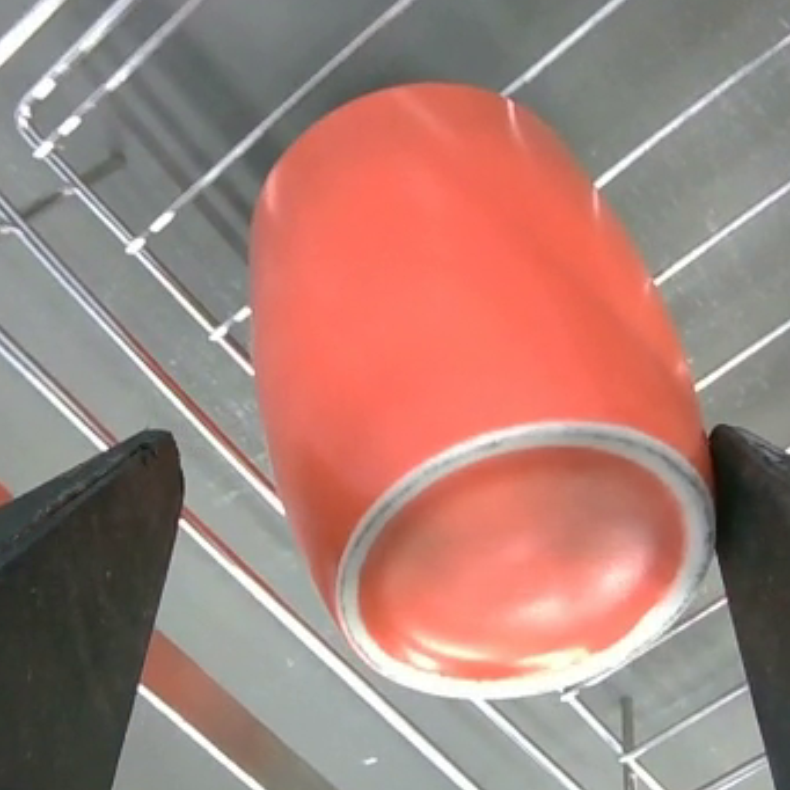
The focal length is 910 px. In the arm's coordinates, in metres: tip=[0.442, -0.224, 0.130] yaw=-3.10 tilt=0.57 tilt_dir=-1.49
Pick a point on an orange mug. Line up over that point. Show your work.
Orange mug: at (480, 415)
Spot straight below the gripper: (439, 451)
Error right in the image ≈ 0.007 m
Error up in the image ≈ 0.018 m
Image right, in the arm's axes = (cos(yaw), sin(yaw)) = (cos(-3.10), sin(-3.10)) = (-0.999, -0.042)
Image up, in the arm's axes = (-sin(yaw), cos(yaw)) = (0.042, -0.999)
Move = error right × image right + error up × image up = 0.007 × (-0.999, -0.042) + 0.018 × (0.042, -0.999) = (-0.006, -0.018) m
Target = tip + move = (0.442, -0.224) + (-0.006, -0.018) = (0.436, -0.242) m
Length of the move = √((-0.006)² + (-0.018)²) = 0.019 m
Lined up before the move (within 0.02 m)? 0.019 < 0.02, so yes
